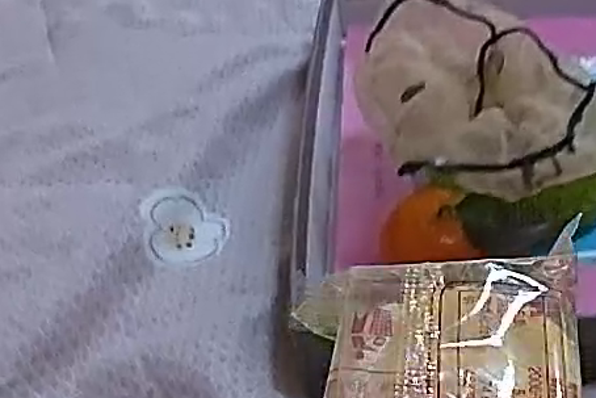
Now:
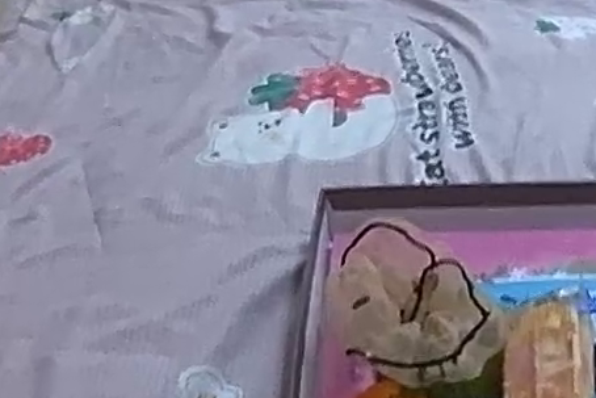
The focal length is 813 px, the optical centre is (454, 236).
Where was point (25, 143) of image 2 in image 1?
out of view
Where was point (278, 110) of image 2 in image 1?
out of view
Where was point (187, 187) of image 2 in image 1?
out of view
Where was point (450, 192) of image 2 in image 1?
out of view
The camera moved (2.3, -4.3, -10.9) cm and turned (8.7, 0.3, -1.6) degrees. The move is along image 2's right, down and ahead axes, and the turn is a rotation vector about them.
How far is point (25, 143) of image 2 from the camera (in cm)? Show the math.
Match in image 1: out of view, so can't triangulate
Depth by eye ≈ 59.0 cm
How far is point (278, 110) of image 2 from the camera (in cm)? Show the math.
Match in image 1: out of view, so can't triangulate
Depth by eye ≈ 63.7 cm
